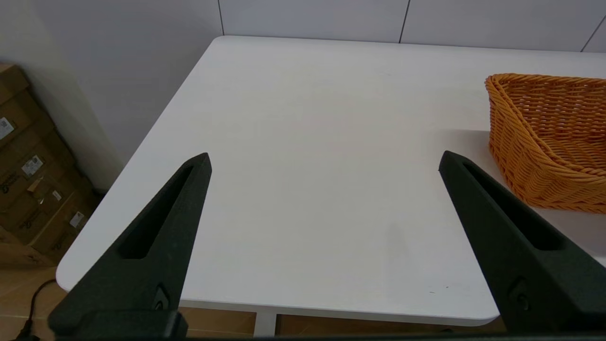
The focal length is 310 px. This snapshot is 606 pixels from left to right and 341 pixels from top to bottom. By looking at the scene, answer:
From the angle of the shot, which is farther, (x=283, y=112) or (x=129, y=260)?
(x=283, y=112)

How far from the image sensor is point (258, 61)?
1.944 ft

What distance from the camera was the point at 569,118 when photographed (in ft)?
1.48

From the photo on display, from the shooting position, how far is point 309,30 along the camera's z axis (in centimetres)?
66.7

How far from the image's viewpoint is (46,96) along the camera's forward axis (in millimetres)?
864

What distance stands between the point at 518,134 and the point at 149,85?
0.83m

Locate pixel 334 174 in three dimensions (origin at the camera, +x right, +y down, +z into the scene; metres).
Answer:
(0.034, -0.001, 0.386)

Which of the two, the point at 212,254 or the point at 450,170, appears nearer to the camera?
the point at 450,170

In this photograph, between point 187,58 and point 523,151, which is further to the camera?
point 187,58

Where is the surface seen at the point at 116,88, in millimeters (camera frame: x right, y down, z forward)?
(-517, -234, 820)

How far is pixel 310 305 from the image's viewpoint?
270mm

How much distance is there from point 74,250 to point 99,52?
65.3 cm

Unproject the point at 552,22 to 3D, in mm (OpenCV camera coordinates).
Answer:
(518, -321, 641)

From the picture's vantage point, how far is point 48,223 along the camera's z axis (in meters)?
1.02

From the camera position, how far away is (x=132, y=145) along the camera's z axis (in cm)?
97.9

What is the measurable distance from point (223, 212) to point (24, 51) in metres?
0.83

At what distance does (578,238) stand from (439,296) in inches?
7.25

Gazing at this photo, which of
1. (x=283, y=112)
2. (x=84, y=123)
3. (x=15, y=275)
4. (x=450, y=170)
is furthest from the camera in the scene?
(x=15, y=275)

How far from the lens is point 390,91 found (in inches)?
21.12

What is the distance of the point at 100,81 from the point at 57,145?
1.196ft

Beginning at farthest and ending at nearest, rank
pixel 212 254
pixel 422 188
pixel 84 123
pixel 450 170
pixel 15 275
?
pixel 15 275
pixel 84 123
pixel 422 188
pixel 212 254
pixel 450 170

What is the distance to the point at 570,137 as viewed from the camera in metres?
0.47
